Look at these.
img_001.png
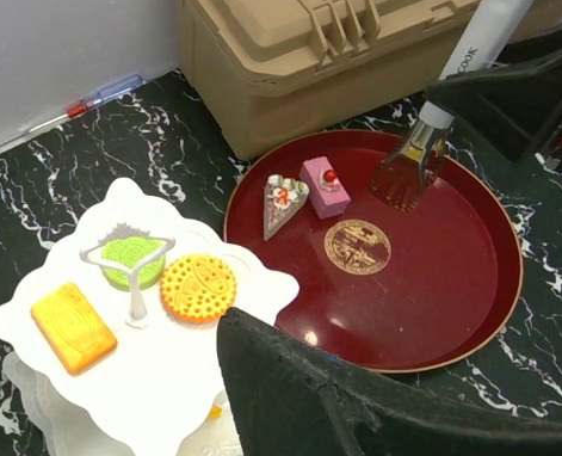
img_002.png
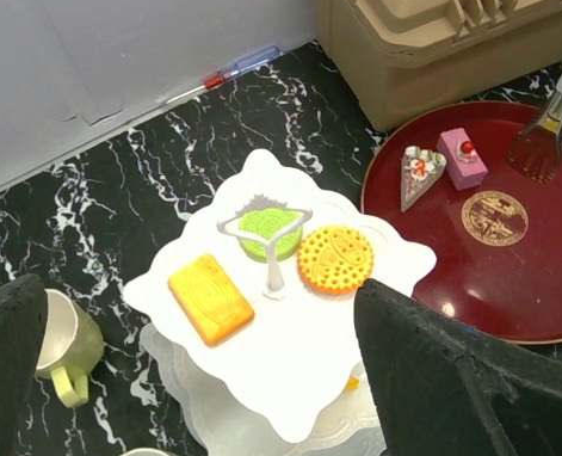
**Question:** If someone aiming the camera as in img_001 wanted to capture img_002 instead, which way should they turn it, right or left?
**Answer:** left

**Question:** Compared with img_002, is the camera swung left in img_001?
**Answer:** no

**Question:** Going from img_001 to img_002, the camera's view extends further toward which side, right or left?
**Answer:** left

